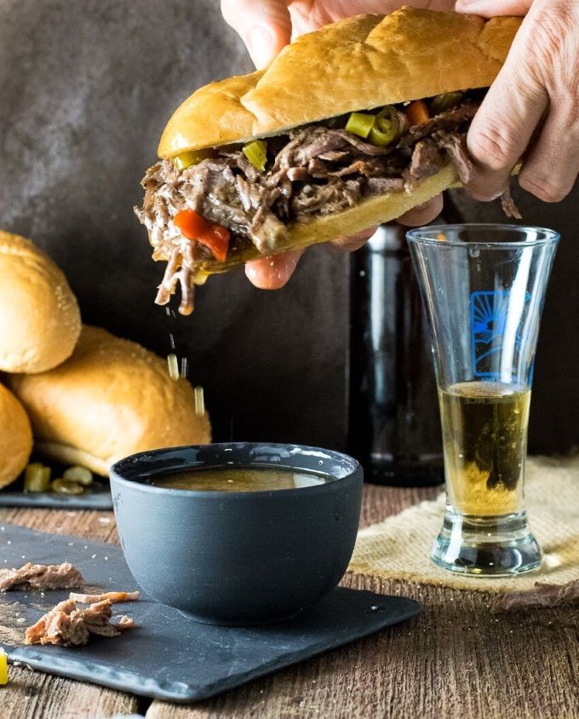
[request] Tell me if the shredded beef sandwich located at (319, 140) would slide into a 40 mm opening without touching the sides. Answer yes or no.
[reply] No.
[request] Tell me if the dark ceramic bowl located at (237, 532) would slide into a 57 mm opening without touching the sides. Answer yes or no.
[reply] No.
[request] What's the distance from my viewpoint to the shredded beef sandwich located at (319, 140)? Roughly is fine.
[reply] Approximately 756 mm.
[request] The pilsner glass located at (484, 382) length? Roughly is fine.
[reply] Approximately 169 mm.
